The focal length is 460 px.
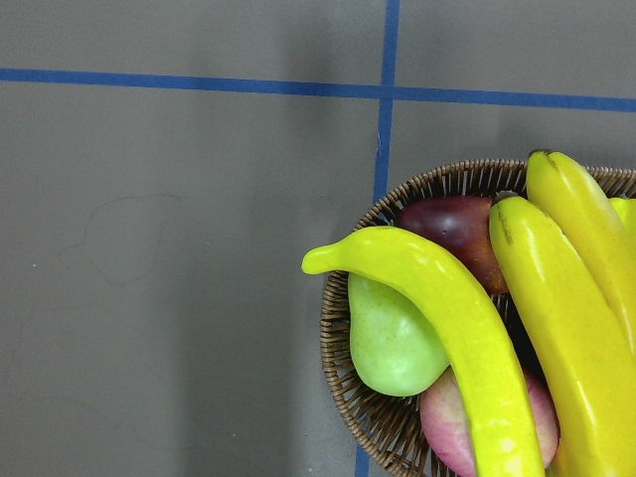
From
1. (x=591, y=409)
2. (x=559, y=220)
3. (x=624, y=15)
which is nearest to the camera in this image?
(x=591, y=409)

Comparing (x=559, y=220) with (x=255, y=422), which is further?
(x=255, y=422)

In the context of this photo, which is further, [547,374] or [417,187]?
[417,187]

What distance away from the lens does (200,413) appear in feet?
1.175

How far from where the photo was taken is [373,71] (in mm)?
357

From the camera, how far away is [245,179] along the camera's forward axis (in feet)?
1.183

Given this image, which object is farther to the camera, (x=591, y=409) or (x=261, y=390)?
(x=261, y=390)

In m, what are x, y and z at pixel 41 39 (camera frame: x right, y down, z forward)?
(-0.225, -0.161, 0.371)

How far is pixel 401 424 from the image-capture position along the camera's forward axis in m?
0.330

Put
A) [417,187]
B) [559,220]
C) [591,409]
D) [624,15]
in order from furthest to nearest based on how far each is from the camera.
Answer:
1. [624,15]
2. [417,187]
3. [559,220]
4. [591,409]

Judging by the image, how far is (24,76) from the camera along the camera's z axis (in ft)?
1.215

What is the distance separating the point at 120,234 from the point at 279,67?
183mm

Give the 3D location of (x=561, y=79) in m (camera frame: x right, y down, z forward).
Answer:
(0.187, -0.121, 0.350)

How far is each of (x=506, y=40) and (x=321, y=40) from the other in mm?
143

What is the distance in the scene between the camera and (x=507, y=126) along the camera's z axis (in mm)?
351

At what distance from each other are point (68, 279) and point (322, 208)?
21.1 centimetres

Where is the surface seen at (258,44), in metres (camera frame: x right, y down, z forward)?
(-0.047, -0.152, 0.362)

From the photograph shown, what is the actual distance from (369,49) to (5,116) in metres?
0.298

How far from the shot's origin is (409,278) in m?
0.260

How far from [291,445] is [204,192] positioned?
8.22 inches

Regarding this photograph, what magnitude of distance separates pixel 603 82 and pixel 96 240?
1.355ft

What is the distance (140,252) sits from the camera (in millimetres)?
363

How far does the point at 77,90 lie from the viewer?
0.368 m
